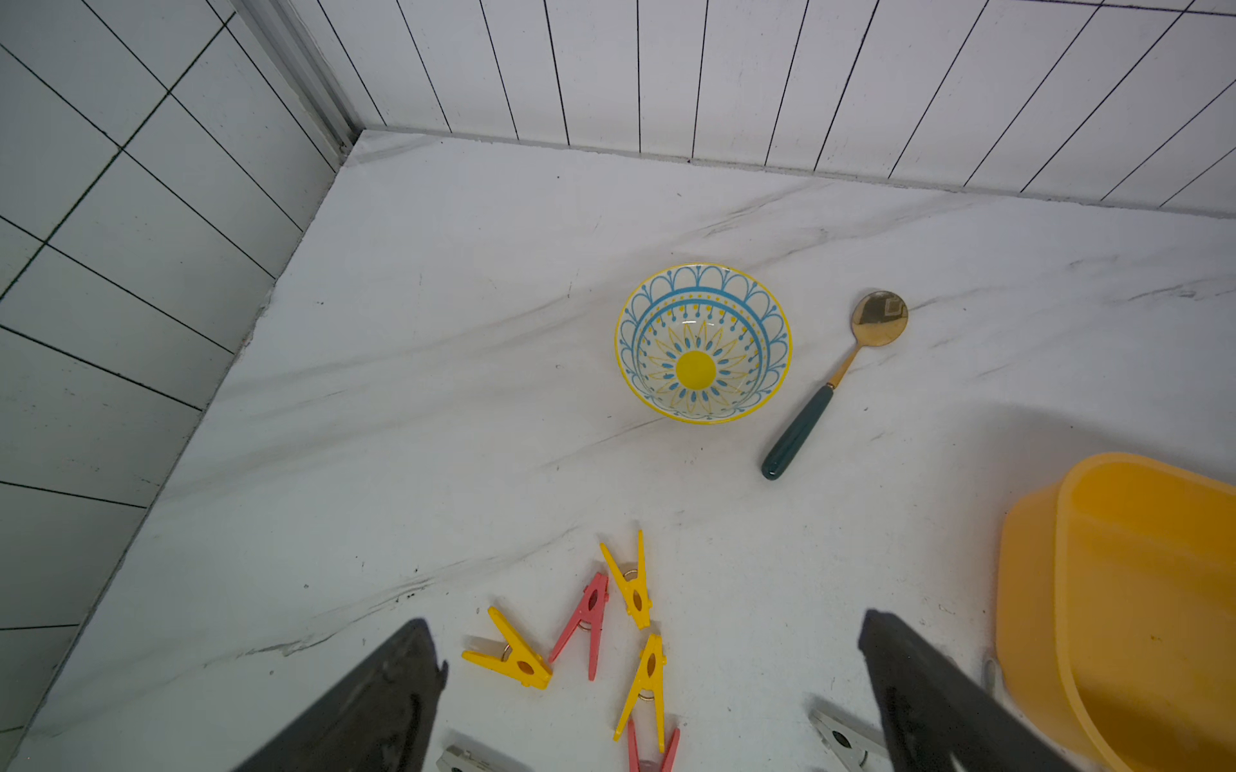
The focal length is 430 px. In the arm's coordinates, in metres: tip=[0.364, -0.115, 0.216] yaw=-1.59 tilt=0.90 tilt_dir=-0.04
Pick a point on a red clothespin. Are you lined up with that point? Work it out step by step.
Red clothespin: pixel (589, 612)
Spot straight below the gripper: (625, 611)
Gap right in the image ≈ -0.023 m
Gap up in the image ≈ -0.001 m
Image right, in the arm's axes = (cos(yaw), sin(yaw)) = (cos(-1.59), sin(-1.59)) = (-0.019, -1.000)
Image up, in the arm's axes = (-sin(yaw), cos(yaw)) = (1.000, -0.019)
Move = gap right × image right + gap up × image up = -0.023 × (-0.019, -1.000) + (-0.001) × (1.000, -0.019) = (-0.001, 0.023) m
Goal = tip + move = (0.364, -0.115) + (-0.001, 0.023) = (0.363, -0.092) m
Length of the move = √((-0.001)² + 0.023²) = 0.023 m
Lined up (within 0.02 m)? 0.023 ≥ 0.02, so no
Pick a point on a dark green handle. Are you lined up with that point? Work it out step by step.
Dark green handle: pixel (800, 427)
Spot straight below the gripper: (625, 611)
Gap right in the image ≈ 0.126 m
Gap up in the image ≈ 0.111 m
Image right, in the arm's axes = (cos(yaw), sin(yaw)) = (cos(-1.59), sin(-1.59)) = (-0.019, -1.000)
Image up, in the arm's axes = (-sin(yaw), cos(yaw)) = (1.000, -0.019)
Move = gap right × image right + gap up × image up = 0.126 × (-0.019, -1.000) + 0.111 × (1.000, -0.019) = (0.109, -0.128) m
Goal = tip + move = (0.364, -0.115) + (0.109, -0.128) = (0.473, -0.243) m
Length of the move = √(0.109² + (-0.128)²) = 0.168 m
Lined up (within 0.02 m)? 0.168 ≥ 0.02, so no
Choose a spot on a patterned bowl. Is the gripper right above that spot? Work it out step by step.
Patterned bowl: pixel (702, 339)
Spot straight below the gripper: (625, 611)
Gap right in the image ≈ 0.060 m
Gap up in the image ≈ 0.182 m
Image right, in the arm's axes = (cos(yaw), sin(yaw)) = (cos(-1.59), sin(-1.59)) = (-0.019, -1.000)
Image up, in the arm's axes = (-sin(yaw), cos(yaw)) = (1.000, -0.019)
Move = gap right × image right + gap up × image up = 0.060 × (-0.019, -1.000) + 0.182 × (1.000, -0.019) = (0.181, -0.063) m
Goal = tip + move = (0.364, -0.115) + (0.181, -0.063) = (0.545, -0.178) m
Length of the move = √(0.181² + (-0.063)²) = 0.192 m
Lined up (within 0.02 m)? 0.192 ≥ 0.02, so no
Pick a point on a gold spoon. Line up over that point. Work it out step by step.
Gold spoon: pixel (882, 314)
Spot straight below the gripper: (625, 611)
Gap right in the image ≈ 0.202 m
Gap up in the image ≈ 0.198 m
Image right, in the arm's axes = (cos(yaw), sin(yaw)) = (cos(-1.59), sin(-1.59)) = (-0.019, -1.000)
Image up, in the arm's axes = (-sin(yaw), cos(yaw)) = (1.000, -0.019)
Move = gap right × image right + gap up × image up = 0.202 × (-0.019, -1.000) + 0.198 × (1.000, -0.019) = (0.194, -0.206) m
Goal = tip + move = (0.364, -0.115) + (0.194, -0.206) = (0.558, -0.321) m
Length of the move = √(0.194² + (-0.206)²) = 0.283 m
Lined up to begin with (within 0.02 m)? 0.283 ≥ 0.02, so no
